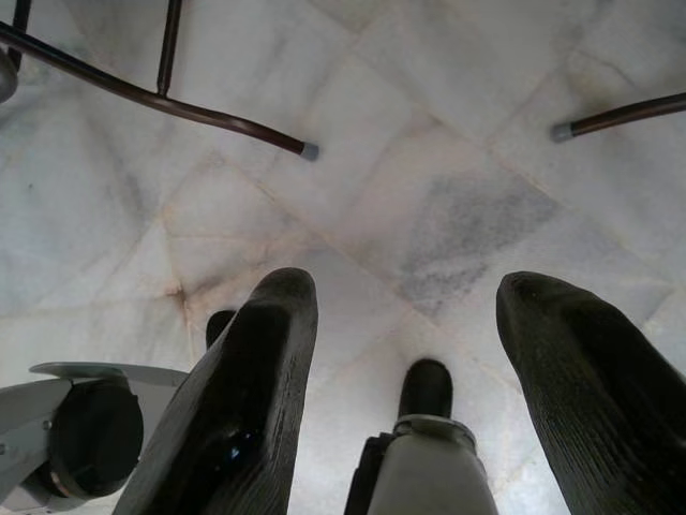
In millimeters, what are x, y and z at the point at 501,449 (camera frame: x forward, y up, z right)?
(604, -271, 216)

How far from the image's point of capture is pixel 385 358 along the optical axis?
0.643 metres

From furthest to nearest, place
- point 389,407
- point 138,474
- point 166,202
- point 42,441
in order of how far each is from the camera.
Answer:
point 166,202, point 389,407, point 42,441, point 138,474

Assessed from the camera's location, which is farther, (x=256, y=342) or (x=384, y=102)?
(x=384, y=102)

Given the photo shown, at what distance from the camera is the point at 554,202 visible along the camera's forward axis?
62.9cm

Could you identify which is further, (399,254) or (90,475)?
(399,254)

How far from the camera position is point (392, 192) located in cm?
66.9

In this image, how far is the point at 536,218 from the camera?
2.068 ft

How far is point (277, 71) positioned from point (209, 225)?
0.917ft

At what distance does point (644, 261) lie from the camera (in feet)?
1.979

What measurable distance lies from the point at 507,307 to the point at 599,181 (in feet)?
2.066

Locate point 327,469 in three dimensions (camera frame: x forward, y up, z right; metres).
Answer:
(0.640, -0.317, -0.026)

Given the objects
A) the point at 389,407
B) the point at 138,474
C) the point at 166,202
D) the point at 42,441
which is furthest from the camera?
the point at 166,202

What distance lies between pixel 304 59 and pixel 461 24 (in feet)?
0.834

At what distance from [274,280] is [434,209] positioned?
58.6 cm

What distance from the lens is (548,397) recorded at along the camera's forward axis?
7.9 cm

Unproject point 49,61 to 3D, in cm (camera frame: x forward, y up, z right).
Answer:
(52.4, 23.1, -35.6)

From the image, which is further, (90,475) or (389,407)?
(389,407)

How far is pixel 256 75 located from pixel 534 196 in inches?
19.07

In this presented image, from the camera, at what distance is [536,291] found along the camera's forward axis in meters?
0.086

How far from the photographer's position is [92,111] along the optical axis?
80.1 centimetres

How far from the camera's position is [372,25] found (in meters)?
0.704

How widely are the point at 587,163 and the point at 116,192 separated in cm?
76.0
